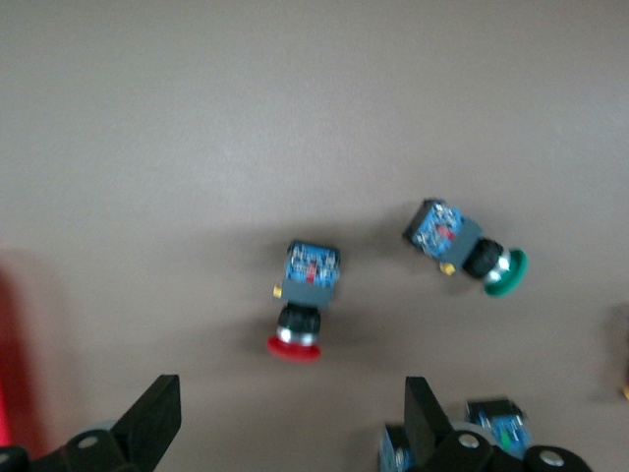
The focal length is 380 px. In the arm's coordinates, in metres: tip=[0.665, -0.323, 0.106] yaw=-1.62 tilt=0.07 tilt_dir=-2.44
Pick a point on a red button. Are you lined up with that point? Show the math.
Red button: at (303, 295)
Spot straight below the gripper: (295, 314)
Offset right in the image ≈ 0.005 m
Offset up in the image ≈ 0.013 m
Image right, in the arm's axes = (cos(yaw), sin(yaw)) = (cos(-1.62), sin(-1.62)) = (-0.049, -0.999)
Image up, in the arm's axes = (-sin(yaw), cos(yaw)) = (0.999, -0.049)
Move = offset right × image right + offset up × image up = 0.005 × (-0.049, -0.999) + 0.013 × (0.999, -0.049) = (0.013, -0.006) m
Target = tip + move = (0.665, -0.323) + (0.013, -0.006) = (0.678, -0.329) m
Length of the move = √(0.013² + (-0.006)²) = 0.014 m
Lined up (within 0.02 m)? 0.014 < 0.02, so yes
